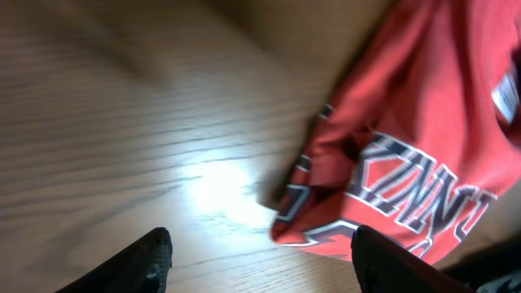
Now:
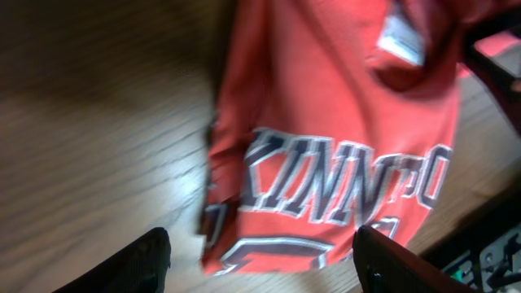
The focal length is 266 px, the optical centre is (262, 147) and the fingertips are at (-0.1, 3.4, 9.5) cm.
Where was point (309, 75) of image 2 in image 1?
[442, 104]
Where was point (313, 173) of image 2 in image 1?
[415, 184]
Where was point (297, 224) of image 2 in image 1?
[384, 221]
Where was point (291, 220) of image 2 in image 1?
[381, 216]
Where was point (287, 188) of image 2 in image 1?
[388, 189]
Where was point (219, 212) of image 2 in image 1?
[301, 193]
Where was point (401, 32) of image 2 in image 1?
[508, 90]
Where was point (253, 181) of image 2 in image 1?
[364, 174]
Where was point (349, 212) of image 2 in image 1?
[423, 223]
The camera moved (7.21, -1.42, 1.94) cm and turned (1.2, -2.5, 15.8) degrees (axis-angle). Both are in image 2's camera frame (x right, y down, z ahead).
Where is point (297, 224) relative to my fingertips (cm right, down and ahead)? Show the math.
Same point in image 1: (384, 221)
Lens distortion: small
Corrected for the turn = (384, 221) rotated by (-1.2, 2.5, -15.8) degrees = (416, 190)
Parallax in x = 416 - 297 = 119 px
Pixels from centre = 416 - 262 = 154 px
Depth = (focal length * move right - pixels from centre * move ahead) / parallax = (266 * 7.21 - 154 * 1.94) / 119 = (1917.86 - 298.76) / 119 = 1619.1 / 119 = 13.6 cm
Right of the camera = (x - centre x) * depth / focal length = (297 - 262) * 13.6 / 266 = 1.8 cm
Down from the camera = (y - centre y) * depth / focal length = (224 - 147) * 13.6 / 266 = 3.9 cm
From the fingertips = (right, down, depth) - fingertips = (1.8, 3.9, 13.6) - (-0.1, 3.4, 9.5) = (1.9, 0.5, 4.1) cm
Between the fingers? no
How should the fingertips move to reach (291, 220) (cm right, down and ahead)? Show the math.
Same point in image 1: (381, 216)
Lens distortion: small
Corrected for the turn = (381, 216) rotated by (-1.2, 2.5, -15.8) degrees = (411, 186)
Parallax in x = 411 - 291 = 120 px
Pixels from centre = 411 - 262 = 149 px
Depth = (focal length * move right - pixels from centre * move ahead) / parallax = (266 * 7.21 - 149 * 1.94) / 120 = (1917.86 - 289.06) / 120 = 1628.8 / 120 = 13.6 cm
Right of the camera = (x - centre x) * depth / focal length = (291 - 262) * 13.6 / 266 = 1.5 cm
Down from the camera = (y - centre y) * depth / focal length = (220 - 147) * 13.6 / 266 = 3.7 cm
From the fingertips = (right, down, depth) - fingertips = (1.5, 3.7, 13.6) - (-0.1, 3.4, 9.5) = (1.6, 0.3, 4.1) cm
Between the fingers? no
